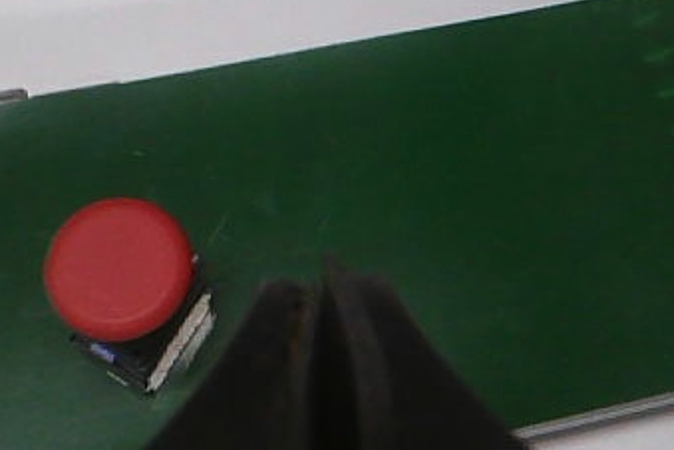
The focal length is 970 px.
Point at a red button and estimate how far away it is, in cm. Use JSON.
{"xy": [122, 261], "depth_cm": 26.7}
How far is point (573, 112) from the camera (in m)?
0.358
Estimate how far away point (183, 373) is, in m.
0.316
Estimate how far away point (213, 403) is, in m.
0.086
